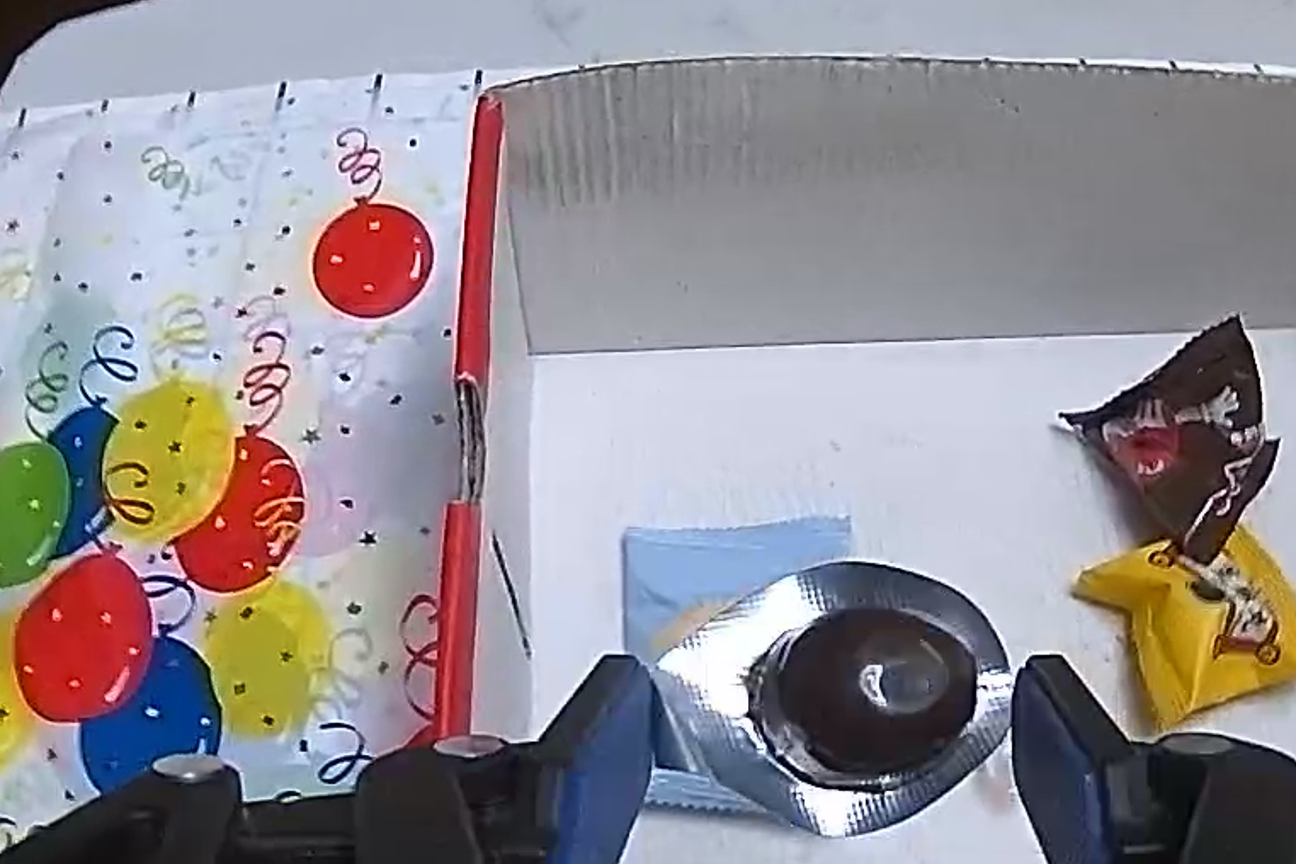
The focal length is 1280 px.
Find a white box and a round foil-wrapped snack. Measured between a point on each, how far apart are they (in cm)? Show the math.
White box: at (737, 288), depth ~ 36.7 cm
Round foil-wrapped snack: at (841, 694), depth ~ 15.2 cm
Difference across the image ~ 7.1 cm
Depth difference = 36.7 - 15.2 = 21.5 cm
Distance = sqrt(difference across the image**2 + depth difference**2) = sqrt(7.1**2 + 21.5**2) = 22.6 cm
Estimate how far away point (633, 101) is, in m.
0.310
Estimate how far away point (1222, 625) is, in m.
0.319
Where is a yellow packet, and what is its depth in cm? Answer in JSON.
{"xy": [1228, 626], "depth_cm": 32.1}
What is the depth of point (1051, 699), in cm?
13.5
